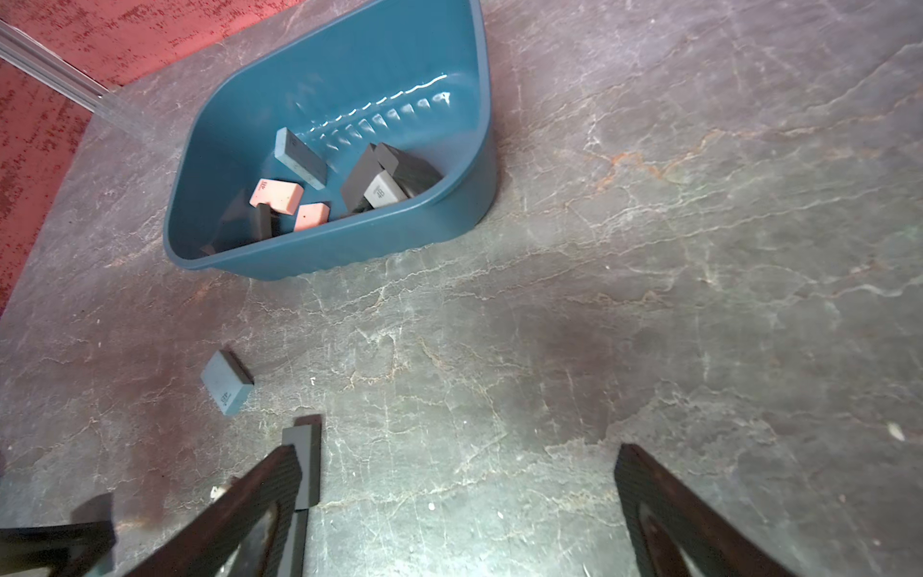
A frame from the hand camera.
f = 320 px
**Should someone push the pink eraser at [274, 193] leftward, as the camera sees it, to bring it within the gripper's reach?**
No.

**Picture a shutter sliding up over the image from the bottom. Which gets covered first: the pink eraser at [274, 193] or the grey-blue eraser at [226, 379]?**
The grey-blue eraser.

